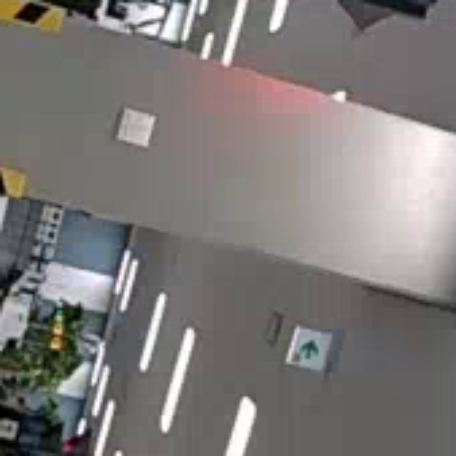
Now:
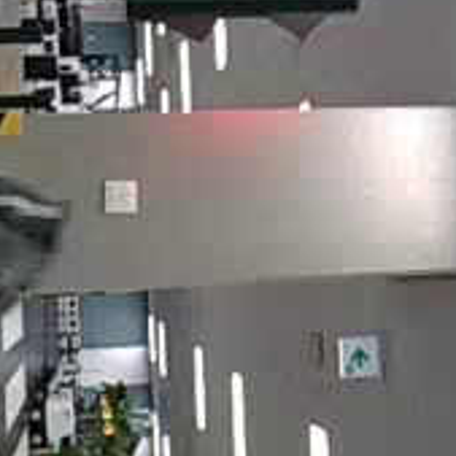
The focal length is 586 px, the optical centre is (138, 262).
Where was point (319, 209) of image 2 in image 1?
[321, 199]
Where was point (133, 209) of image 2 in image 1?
[145, 143]
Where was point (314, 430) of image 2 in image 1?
[245, 402]
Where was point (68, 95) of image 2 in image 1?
[114, 9]
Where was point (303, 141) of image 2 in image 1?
[329, 129]
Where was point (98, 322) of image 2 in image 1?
[75, 241]
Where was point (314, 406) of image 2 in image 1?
[253, 380]
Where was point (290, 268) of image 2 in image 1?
[274, 246]
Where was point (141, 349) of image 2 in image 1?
[109, 279]
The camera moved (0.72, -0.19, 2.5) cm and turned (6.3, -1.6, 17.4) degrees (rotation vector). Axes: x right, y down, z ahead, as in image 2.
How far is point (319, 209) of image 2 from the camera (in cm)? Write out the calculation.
Match in image 1: (321, 199)
Lens distortion: small
Corrected for the turn = (321, 199) rotated by (-6.3, 1.6, -17.4) degrees = (319, 208)
Parallax in y = 208 - 209 = -1 px, too small to triangulate
Depth ~ 232.8 cm
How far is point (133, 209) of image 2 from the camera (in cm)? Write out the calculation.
Match in image 1: (145, 143)
Lens distortion: small
Corrected for the turn = (145, 143) rotated by (-6.3, 1.6, -17.4) degrees = (135, 209)
Parallax in x = 135 - 133 = 2 px, too small to triangulate
Depth ~ 227.5 cm
